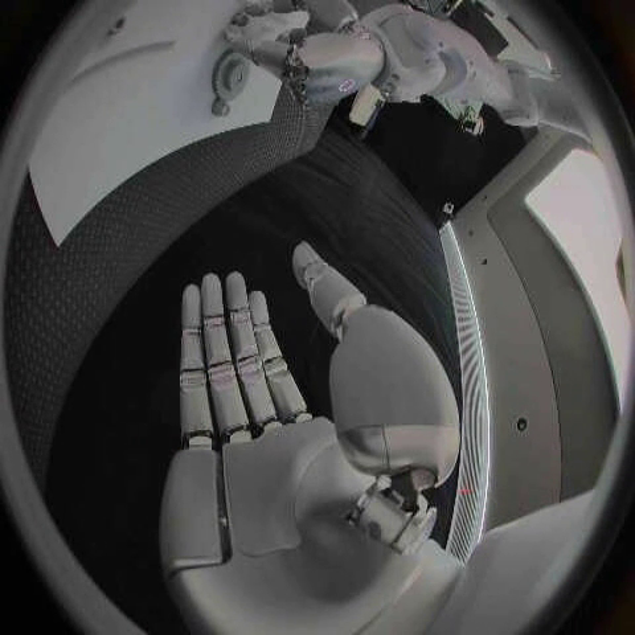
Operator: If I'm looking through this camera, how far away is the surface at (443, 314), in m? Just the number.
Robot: 1.418
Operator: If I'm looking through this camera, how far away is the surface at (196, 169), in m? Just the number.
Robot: 0.196
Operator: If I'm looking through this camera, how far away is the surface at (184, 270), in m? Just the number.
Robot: 0.243
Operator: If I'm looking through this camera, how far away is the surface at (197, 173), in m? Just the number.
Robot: 0.205
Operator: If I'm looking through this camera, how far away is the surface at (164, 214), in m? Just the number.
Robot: 0.187
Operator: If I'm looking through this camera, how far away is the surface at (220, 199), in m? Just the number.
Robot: 0.308
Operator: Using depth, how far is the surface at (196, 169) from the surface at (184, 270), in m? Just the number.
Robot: 0.131
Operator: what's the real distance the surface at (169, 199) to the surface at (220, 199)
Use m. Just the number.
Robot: 0.143
